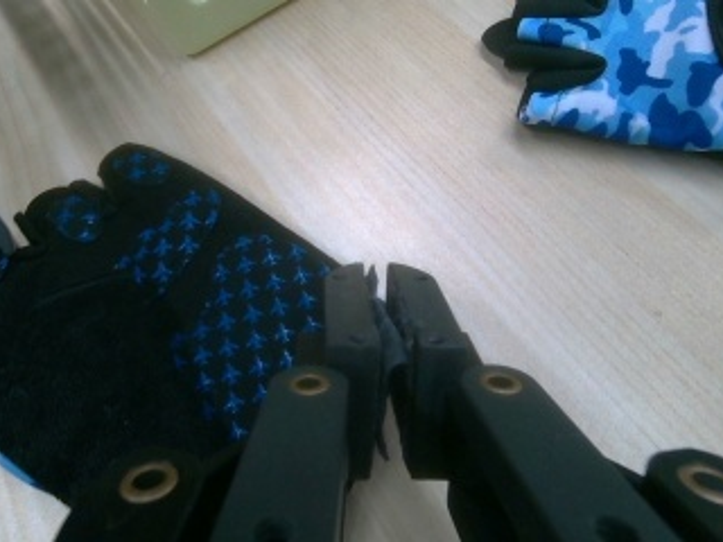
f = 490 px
Input: Quick one: depth of the point at (161, 215)? I need it in inches. No need to be exact.
Output: It's roughly 5 inches from the lens.
Input: Quick one: depth of the point at (7, 204)? I need it in inches. No need to be exact.
Output: It's roughly 6 inches from the lens.
Input: Quick one: depth of the point at (227, 68)? I need it in inches. No need to be exact.
Output: It's roughly 6 inches from the lens.
Input: Quick one: depth of the point at (161, 107)? I need it in inches. No need to be exact.
Output: It's roughly 6 inches from the lens.
Input: Quick one: depth of the point at (254, 111)? I need it in inches. No need to be exact.
Output: It's roughly 6 inches from the lens.
Input: Quick one: depth of the point at (572, 125)? I need it in inches. No need to be exact.
Output: It's roughly 5 inches from the lens.
